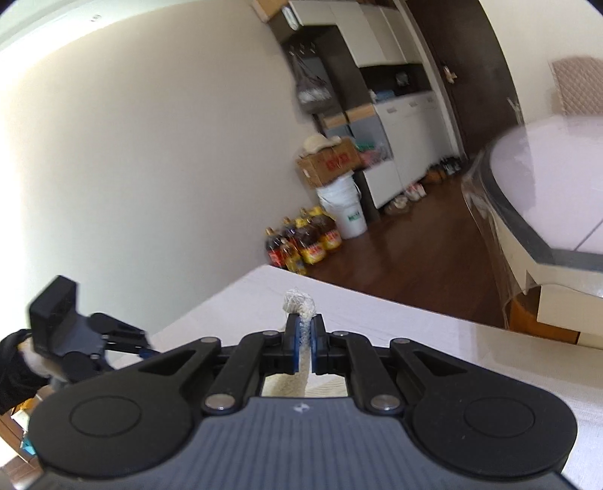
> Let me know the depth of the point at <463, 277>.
The depth is 1.21 metres.
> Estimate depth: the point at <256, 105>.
Somewhere near 1.86 metres.
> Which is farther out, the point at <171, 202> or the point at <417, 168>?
Looks like the point at <417, 168>.
